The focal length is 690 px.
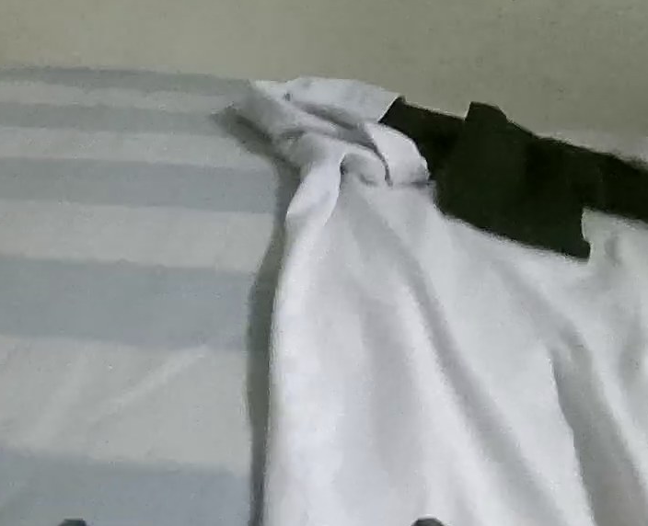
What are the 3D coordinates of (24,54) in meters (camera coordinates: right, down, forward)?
(-0.272, -0.204, 0.571)

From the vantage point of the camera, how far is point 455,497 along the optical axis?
0.21 metres

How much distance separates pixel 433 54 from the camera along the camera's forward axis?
1.999ft

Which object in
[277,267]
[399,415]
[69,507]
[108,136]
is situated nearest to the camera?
[69,507]

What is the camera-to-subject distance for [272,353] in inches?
9.84

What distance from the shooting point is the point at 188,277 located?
290mm

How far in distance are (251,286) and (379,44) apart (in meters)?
0.38

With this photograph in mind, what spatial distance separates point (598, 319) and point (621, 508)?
0.12 m

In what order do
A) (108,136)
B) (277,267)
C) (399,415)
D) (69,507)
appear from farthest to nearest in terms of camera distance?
(108,136) → (277,267) → (399,415) → (69,507)

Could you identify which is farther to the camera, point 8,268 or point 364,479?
point 8,268

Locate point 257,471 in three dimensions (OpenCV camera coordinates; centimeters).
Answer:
(-2.1, 6.6, 20.9)

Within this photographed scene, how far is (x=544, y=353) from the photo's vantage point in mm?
279

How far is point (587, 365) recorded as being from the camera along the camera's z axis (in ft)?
0.91

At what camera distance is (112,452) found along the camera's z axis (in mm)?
203

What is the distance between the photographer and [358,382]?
244 mm

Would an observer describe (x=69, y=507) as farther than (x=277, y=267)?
No

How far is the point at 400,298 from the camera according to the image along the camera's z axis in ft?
0.95

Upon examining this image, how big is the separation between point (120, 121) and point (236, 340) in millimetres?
227

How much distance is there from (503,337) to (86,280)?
17.8 cm

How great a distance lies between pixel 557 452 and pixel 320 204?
173 millimetres

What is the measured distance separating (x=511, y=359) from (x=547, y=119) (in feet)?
1.45

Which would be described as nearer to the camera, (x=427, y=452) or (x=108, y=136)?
(x=427, y=452)

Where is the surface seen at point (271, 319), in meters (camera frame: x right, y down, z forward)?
(-0.020, 0.022, 0.265)
